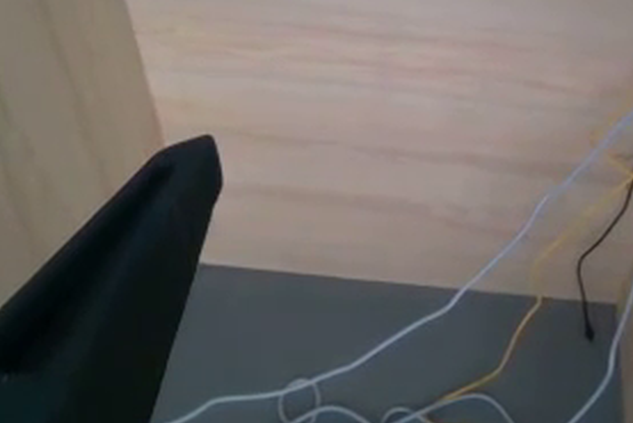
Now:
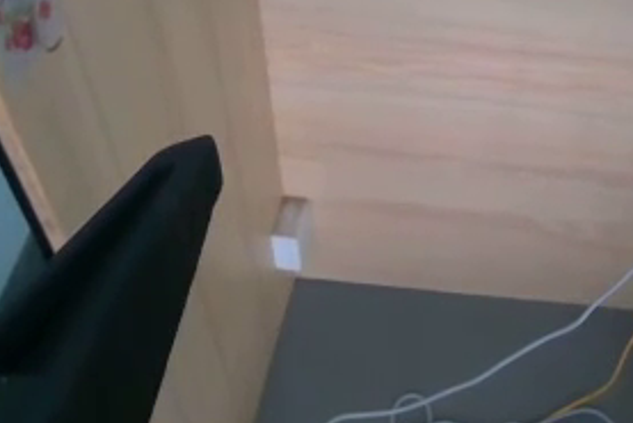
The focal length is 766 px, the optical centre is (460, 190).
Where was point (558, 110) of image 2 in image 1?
[428, 94]
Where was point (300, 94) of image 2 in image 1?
[175, 80]
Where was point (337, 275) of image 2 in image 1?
[240, 262]
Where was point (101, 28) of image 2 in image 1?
out of view
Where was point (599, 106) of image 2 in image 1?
[467, 89]
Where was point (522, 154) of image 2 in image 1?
[399, 138]
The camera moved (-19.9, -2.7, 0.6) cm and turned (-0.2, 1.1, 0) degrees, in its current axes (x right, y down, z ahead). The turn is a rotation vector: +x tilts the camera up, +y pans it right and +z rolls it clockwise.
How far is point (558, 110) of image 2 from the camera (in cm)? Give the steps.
Match in image 1: (428, 94)
Lens distortion: small
Without the rotation = (428, 94) rotated by (0.2, -1.1, 0) degrees = (413, 91)
Parallax in x = 413 - 558 = -145 px
Pixels from centre = 413 - 460 = -47 px
Depth = (focal length × move right - pixels from centre × move ahead) / parallax = (766 × (-19.9) - (-47) × 0.6) / (-145) = (-15243.4 - (-28.2)) / (-145) = -15215.2 / (-145) = 104.9 cm
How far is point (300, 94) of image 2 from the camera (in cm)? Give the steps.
Match in image 1: (175, 80)
Lens distortion: small
Without the rotation = (175, 80) rotated by (0.2, -1.1, 0) degrees = (158, 76)
Parallax in x = 158 - 300 = -142 px
Pixels from centre = 158 - 460 = -302 px
Depth = (focal length × move right - pixels from centre × move ahead) / parallax = (766 × (-19.9) - (-302) × 0.6) / (-142) = (-15243.4 - (-181.2)) / (-142) = -15062.2 / (-142) = 106.1 cm
